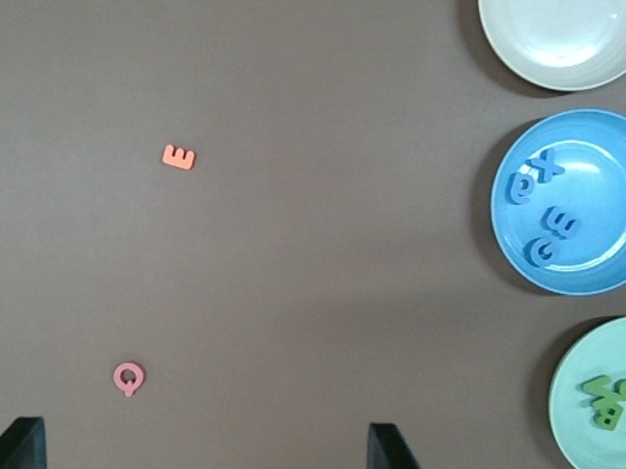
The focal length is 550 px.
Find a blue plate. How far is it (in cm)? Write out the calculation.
Position in the image: (584, 194)
Edge pixels: (583, 109), (583, 294)
Apparent size = 294 − 109 = 185 px
Physical size ≈ 19.8 cm
Distance from the camera = focal length × physical size / apparent size = 550 × 19.8 / 185 = 58.9 cm
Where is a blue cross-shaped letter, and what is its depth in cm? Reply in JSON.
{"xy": [543, 164], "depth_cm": 59.2}
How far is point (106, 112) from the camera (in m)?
0.595
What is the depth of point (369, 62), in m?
0.593
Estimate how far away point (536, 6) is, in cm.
58.6
